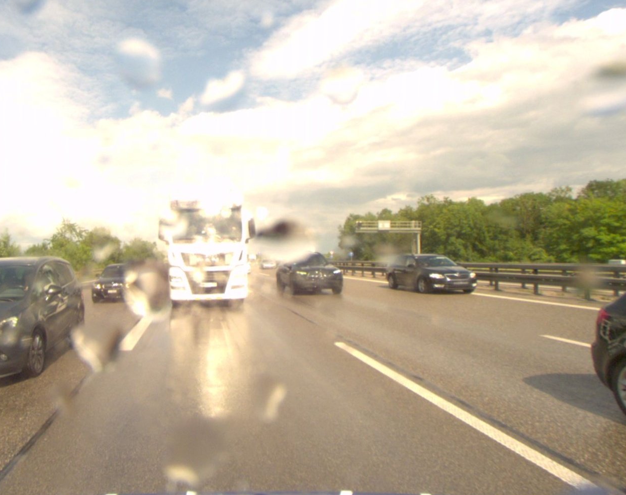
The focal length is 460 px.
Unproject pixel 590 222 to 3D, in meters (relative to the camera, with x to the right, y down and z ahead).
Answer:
(28.21, -2.55, 59.22)

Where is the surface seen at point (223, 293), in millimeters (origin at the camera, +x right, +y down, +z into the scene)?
(-2834, 1416, 13752)

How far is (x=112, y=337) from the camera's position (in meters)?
9.00

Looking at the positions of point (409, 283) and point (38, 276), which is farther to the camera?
point (409, 283)

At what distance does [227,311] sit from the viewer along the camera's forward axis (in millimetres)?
13825

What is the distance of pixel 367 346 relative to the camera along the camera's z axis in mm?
8582

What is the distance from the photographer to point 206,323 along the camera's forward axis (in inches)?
442

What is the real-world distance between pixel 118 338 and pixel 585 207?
62.1m

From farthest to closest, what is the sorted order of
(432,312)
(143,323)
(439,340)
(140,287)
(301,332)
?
(140,287)
(432,312)
(143,323)
(301,332)
(439,340)

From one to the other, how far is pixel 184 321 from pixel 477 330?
7.53m

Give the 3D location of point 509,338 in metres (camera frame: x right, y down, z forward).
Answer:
(3.37, 1.69, 9.61)

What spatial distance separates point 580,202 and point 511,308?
53.7 meters

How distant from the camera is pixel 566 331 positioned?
5363 mm

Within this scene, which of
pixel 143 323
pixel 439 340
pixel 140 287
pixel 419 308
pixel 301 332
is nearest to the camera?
pixel 439 340

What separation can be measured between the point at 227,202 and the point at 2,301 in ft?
26.8

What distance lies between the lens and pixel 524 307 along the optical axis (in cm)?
1469

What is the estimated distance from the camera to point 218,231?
1578cm

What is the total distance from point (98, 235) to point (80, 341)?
6321cm

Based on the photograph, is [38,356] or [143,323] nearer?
[38,356]

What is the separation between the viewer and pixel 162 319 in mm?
11946

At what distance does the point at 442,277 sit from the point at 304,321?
781 cm

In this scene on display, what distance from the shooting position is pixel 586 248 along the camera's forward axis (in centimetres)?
6052

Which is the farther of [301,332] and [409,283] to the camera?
[409,283]
